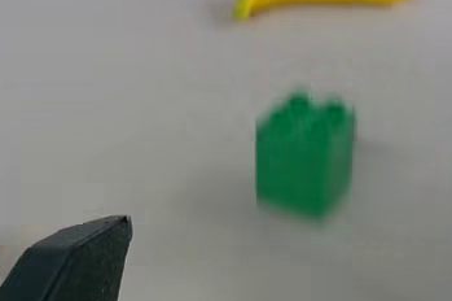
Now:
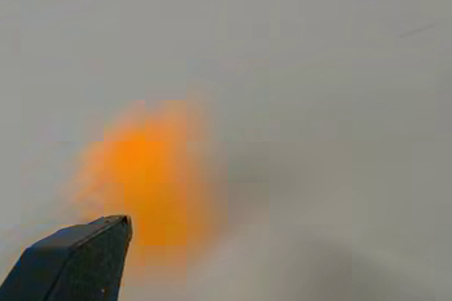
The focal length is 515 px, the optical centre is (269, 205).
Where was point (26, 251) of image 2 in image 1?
on the gripper
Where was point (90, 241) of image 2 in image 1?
on the gripper
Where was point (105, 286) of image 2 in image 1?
on the gripper
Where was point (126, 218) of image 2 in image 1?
on the gripper
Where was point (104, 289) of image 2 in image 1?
on the gripper
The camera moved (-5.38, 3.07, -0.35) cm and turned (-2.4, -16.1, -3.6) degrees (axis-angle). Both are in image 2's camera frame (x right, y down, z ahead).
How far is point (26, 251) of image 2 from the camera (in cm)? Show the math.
In image 1: it moves with the camera, so can't triangulate
Depth ≈ 7.4 cm
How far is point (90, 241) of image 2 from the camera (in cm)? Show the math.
In image 1: it moves with the camera, so can't triangulate
Depth ≈ 8.0 cm
